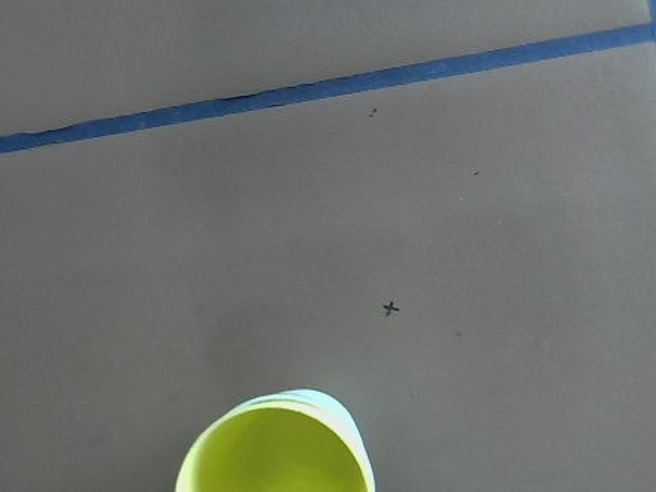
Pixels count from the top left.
From this vantage point, how far off is the spot at pixel x=649, y=65 in m? A rough figure will do. Digits only.

0.36

Say the depth of the spot at pixel x=133, y=112. Use m. A rough figure will do. Digits only.

0.38

Report the depth value at the spot at pixel x=465, y=201. Use m. A rough figure will do. Digits only.

0.37

Is the separation between the spot at pixel x=272, y=443 and the camera under 0.8 m?

yep

